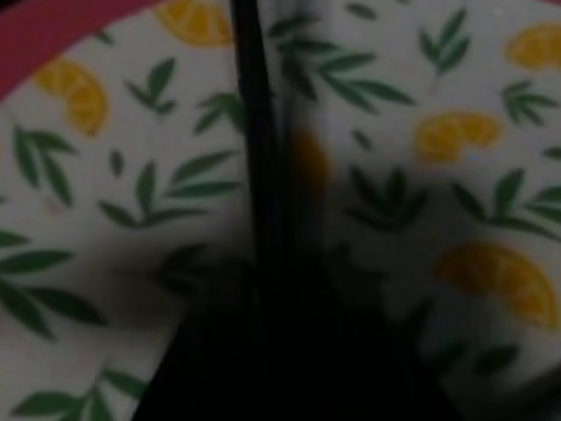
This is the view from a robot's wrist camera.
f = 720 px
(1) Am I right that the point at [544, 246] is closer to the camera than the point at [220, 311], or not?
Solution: no
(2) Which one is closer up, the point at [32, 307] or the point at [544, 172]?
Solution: point at [32, 307]
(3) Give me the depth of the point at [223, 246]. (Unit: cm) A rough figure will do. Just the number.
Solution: 13
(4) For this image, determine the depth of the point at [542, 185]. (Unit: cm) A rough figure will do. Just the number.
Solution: 15
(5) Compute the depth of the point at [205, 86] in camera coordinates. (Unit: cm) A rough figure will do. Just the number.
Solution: 15
